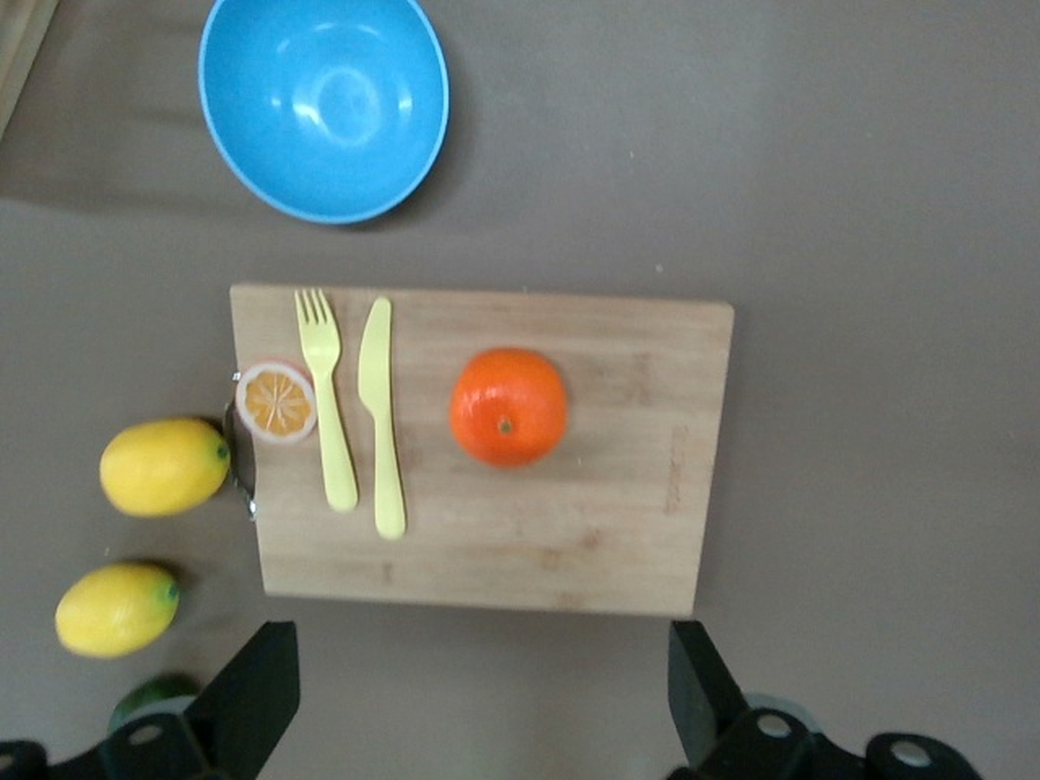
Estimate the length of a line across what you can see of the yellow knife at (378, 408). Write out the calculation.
Real size ≈ 16.6 cm
Endpoints: (371, 310), (388, 538)
Apparent size = √((388 − 371)² + (538 − 310)²) = 229 px
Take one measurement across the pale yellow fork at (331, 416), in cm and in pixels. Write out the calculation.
Real size ≈ 15.8 cm
Endpoints: (313, 289), (345, 511)
Apparent size = √((345 − 313)² + (511 − 289)²) = 224 px
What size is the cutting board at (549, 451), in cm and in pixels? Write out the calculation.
Real size ≈ 28.4 cm
Endpoints: (308, 440), (713, 460)
Apparent size = √((713 − 308)² + (460 − 440)²) = 405 px
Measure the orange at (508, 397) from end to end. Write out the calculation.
Real size ≈ 7.3 cm
Endpoints: (508, 348), (508, 467)
Apparent size = 467 − 348 = 119 px
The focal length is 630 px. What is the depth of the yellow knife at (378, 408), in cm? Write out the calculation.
Distance = focal length × real size / apparent size = 630 × 16.6 / 229 = 45.7 cm
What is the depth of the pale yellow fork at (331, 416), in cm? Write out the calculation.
Distance = focal length × real size / apparent size = 630 × 15.8 / 224 = 44.4 cm
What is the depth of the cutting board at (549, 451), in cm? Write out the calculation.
Distance = focal length × real size / apparent size = 630 × 28.4 / 405 = 44.2 cm
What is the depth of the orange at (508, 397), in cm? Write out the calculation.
Distance = focal length × real size / apparent size = 630 × 7.3 / 119 = 38.6 cm
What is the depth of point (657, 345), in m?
0.414
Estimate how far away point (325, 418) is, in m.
0.429
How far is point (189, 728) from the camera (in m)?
0.107
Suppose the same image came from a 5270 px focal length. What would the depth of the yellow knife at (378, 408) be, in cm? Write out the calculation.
Distance = focal length × real size / apparent size = 5270 × 16.6 / 229 = 382.0 cm
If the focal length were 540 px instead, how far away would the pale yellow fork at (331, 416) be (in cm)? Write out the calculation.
Distance = focal length × real size / apparent size = 540 × 15.8 / 224 = 38.1 cm
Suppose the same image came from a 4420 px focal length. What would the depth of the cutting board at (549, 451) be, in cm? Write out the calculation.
Distance = focal length × real size / apparent size = 4420 × 28.4 / 405 = 309.9 cm
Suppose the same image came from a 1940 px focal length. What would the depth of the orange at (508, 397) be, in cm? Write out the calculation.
Distance = focal length × real size / apparent size = 1940 × 7.3 / 119 = 119.0 cm
